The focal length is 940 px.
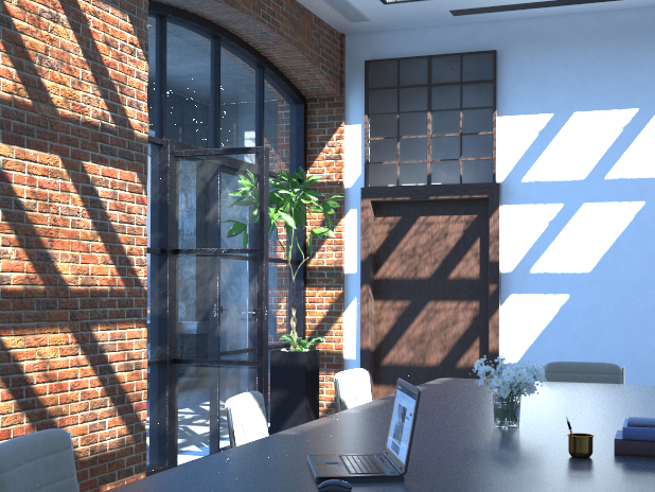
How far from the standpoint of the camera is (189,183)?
284 inches

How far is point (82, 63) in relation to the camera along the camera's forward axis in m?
5.53

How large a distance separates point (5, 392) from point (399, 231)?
5184 millimetres

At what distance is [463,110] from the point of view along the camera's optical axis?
9102mm

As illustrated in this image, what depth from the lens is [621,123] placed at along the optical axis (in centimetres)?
860

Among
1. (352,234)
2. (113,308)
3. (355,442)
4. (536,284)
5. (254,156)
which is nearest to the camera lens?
(355,442)

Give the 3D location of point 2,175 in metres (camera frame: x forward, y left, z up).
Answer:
(4.89, 1.65, 0.36)

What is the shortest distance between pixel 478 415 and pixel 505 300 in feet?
15.3

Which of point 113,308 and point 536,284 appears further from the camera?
point 536,284

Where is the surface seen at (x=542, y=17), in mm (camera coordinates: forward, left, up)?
(8911, -2031, 2156)

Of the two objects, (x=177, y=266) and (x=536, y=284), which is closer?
(x=177, y=266)

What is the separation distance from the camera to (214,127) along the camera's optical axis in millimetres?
8017

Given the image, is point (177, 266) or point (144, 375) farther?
point (177, 266)

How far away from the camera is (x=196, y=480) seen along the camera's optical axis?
2855 millimetres

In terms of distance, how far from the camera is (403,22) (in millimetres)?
9190

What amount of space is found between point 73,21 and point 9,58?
63 cm

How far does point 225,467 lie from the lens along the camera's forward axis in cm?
308

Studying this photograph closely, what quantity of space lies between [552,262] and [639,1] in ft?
8.07

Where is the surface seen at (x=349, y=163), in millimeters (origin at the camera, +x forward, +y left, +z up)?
(9556, -223, 828)

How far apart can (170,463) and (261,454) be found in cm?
399

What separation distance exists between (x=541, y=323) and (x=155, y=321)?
3.71 meters

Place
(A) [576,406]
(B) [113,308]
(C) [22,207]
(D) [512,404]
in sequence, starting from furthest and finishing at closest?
1. (B) [113,308]
2. (C) [22,207]
3. (A) [576,406]
4. (D) [512,404]

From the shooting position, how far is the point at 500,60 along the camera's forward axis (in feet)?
29.7
